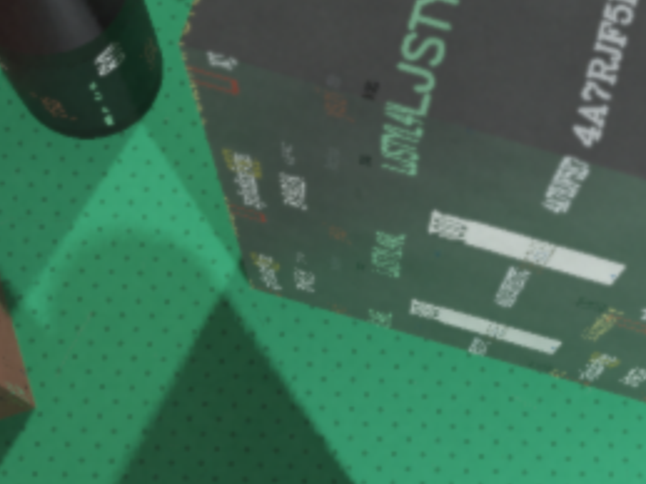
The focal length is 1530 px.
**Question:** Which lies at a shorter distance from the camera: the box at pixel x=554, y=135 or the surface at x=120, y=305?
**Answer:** the box at pixel x=554, y=135

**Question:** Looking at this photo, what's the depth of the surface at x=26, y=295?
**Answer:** 68 cm

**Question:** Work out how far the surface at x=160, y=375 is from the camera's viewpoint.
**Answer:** 67 cm

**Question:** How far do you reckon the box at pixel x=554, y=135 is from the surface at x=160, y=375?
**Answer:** 33 cm

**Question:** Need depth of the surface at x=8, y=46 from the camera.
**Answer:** 59 cm

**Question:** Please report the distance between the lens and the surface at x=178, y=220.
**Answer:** 69 cm

